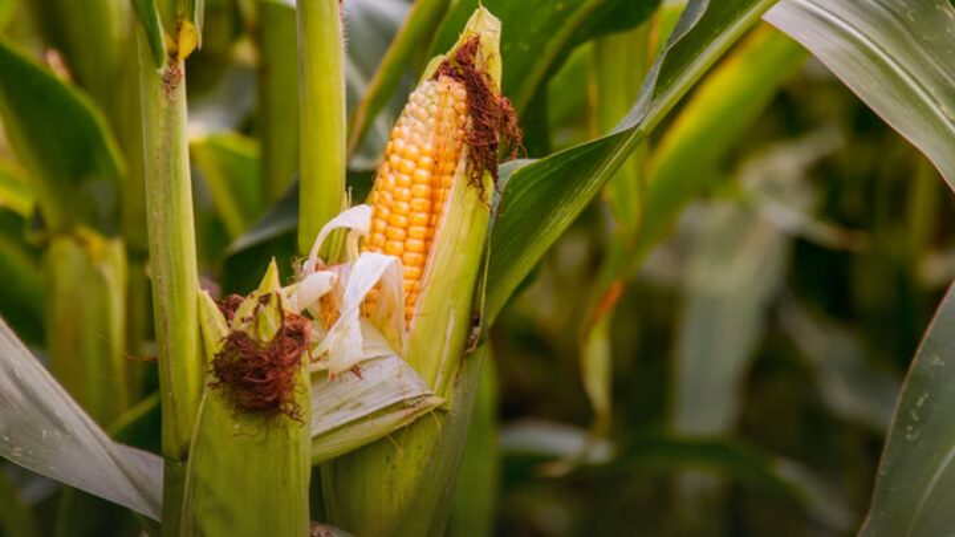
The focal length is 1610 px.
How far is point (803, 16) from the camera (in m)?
0.793
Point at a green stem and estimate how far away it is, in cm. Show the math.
Location: (173, 260)
Edge pixels: (141, 29), (173, 531)
Apparent span = √((173 − 141)² + (531 − 29)²) = 503 px
Actual span ≈ 22.0 cm
Depth = focal length × actual span ÷ apparent span = 1610 × 22.0 ÷ 503 = 70.4 cm
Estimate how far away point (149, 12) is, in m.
0.678
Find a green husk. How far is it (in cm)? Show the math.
Location: (247, 442)
Edge pixels: (247, 535), (273, 261)
Apparent span = √((273 − 247)² + (535 − 261)²) = 275 px
Actual span ≈ 11.9 cm
Depth = focal length × actual span ÷ apparent span = 1610 × 11.9 ÷ 275 = 69.7 cm
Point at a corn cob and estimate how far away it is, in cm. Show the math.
Location: (418, 177)
Edge pixels: (405, 317), (442, 76)
Apparent span = √((442 − 405)² + (317 − 76)²) = 244 px
Actual span ≈ 11.3 cm
Depth = focal length × actual span ÷ apparent span = 1610 × 11.3 ÷ 244 = 74.6 cm
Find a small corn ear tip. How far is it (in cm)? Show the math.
Location: (261, 350)
Edge pixels: (260, 413), (272, 260)
Apparent span = √((272 − 260)² + (413 − 260)²) = 153 px
Actual span ≈ 6.5 cm
Depth = focal length × actual span ÷ apparent span = 1610 × 6.5 ÷ 153 = 68.4 cm
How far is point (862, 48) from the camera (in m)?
0.783
